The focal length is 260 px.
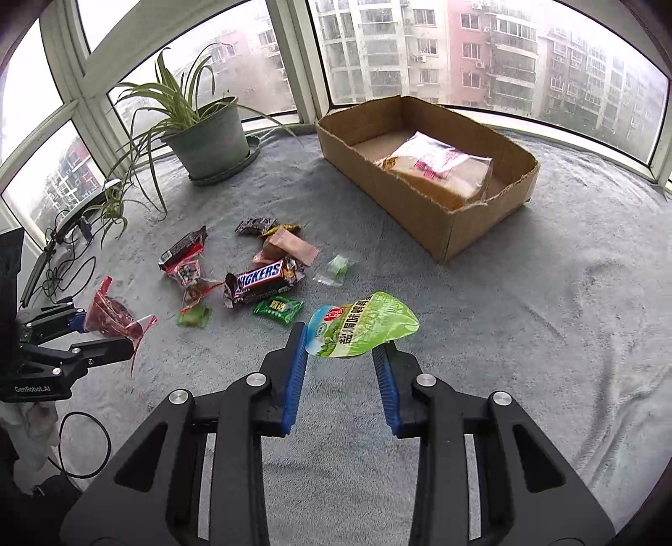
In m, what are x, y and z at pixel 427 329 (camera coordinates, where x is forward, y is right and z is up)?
(0.192, 0.071, -0.049)

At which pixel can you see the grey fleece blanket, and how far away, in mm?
(525, 336), 167 mm

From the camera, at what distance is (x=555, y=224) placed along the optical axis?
0.732ft

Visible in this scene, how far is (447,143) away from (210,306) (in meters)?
0.374

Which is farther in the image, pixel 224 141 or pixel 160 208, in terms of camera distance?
pixel 160 208

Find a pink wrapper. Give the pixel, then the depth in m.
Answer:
(290, 248), 0.251 m

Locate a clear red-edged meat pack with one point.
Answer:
[114,317]

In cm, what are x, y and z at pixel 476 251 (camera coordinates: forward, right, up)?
(22.5, 13.4, 1.5)

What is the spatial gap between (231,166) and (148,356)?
32.1 cm

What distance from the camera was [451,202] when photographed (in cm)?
22.8

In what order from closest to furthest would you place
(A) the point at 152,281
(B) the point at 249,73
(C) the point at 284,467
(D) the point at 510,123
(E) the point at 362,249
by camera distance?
1. (C) the point at 284,467
2. (E) the point at 362,249
3. (A) the point at 152,281
4. (D) the point at 510,123
5. (B) the point at 249,73

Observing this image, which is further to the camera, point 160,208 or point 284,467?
point 160,208

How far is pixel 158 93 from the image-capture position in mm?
247

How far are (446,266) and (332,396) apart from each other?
14.8 centimetres

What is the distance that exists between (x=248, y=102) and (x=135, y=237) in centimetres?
36.6

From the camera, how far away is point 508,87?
30.9 cm

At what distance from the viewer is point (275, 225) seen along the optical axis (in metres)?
0.295

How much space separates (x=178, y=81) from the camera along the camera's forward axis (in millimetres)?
411

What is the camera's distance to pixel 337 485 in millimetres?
131

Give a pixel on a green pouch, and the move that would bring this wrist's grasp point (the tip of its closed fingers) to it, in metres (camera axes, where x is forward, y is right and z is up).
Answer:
(363, 321), offset (-0.028, 0.009, 0.014)

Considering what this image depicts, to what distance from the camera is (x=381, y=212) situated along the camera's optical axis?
0.906 feet
